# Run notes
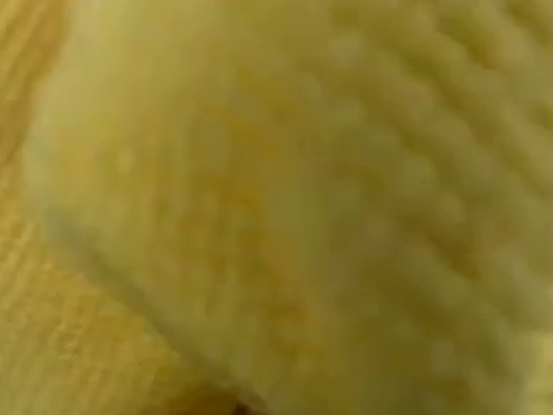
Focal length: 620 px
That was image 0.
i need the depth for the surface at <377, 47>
Around 5.0 cm.
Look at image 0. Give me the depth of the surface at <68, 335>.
Roughly 7.1 cm.
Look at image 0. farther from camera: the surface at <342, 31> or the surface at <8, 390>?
I think the surface at <8, 390>.
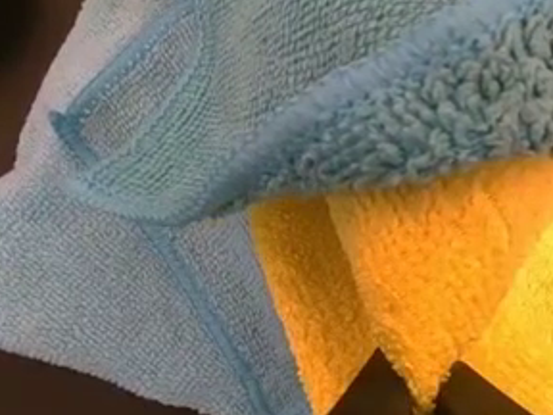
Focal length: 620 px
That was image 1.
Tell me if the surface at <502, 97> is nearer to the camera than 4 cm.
no
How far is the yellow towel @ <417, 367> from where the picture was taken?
It's roughly 8.9 cm from the lens.
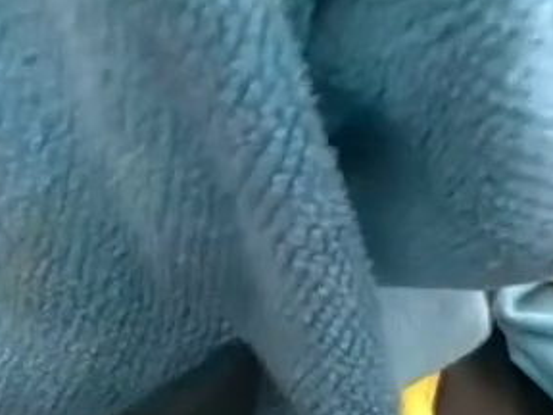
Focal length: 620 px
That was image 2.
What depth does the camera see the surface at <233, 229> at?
About 8.9 cm from the camera.
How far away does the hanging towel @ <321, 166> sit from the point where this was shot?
Roughly 8.3 cm from the viewpoint.
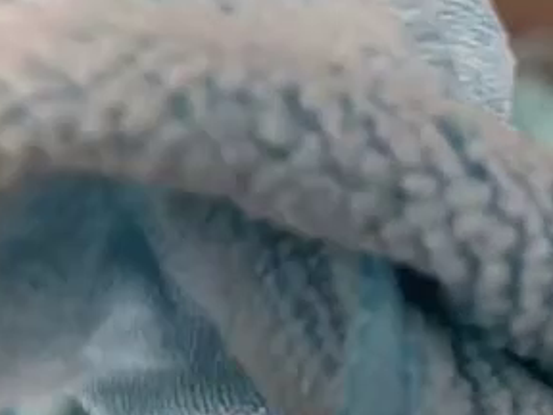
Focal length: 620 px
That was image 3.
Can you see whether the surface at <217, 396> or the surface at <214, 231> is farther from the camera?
That's the surface at <217, 396>.
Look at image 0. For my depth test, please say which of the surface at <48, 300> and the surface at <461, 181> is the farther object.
Farther: the surface at <48, 300>
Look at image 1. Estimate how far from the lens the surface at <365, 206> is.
About 9.7 cm from the camera.
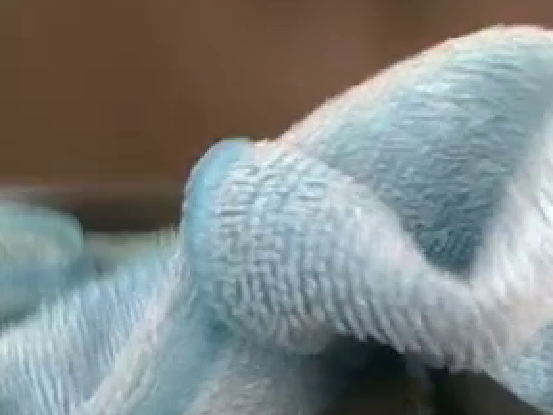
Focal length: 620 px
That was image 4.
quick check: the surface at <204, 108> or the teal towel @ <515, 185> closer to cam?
The teal towel @ <515, 185> is in front.
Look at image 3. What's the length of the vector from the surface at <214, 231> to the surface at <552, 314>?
~4.0 cm
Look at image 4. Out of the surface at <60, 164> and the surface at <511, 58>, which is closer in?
That would be the surface at <511, 58>.
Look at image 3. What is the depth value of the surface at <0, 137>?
Depth: 7.5 cm.
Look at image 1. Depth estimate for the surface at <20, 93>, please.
23.0 cm.
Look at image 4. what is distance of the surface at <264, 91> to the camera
I'd estimate 20.8 cm.
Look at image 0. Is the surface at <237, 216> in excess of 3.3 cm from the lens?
yes
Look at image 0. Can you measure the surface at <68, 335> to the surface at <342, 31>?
Straight line: 4.5 cm.
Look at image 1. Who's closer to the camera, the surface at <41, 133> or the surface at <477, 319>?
The nearer one is the surface at <477, 319>.
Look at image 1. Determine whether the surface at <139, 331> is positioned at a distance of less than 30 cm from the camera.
yes
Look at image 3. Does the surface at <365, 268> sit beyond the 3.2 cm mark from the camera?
yes
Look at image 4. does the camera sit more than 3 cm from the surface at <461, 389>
yes
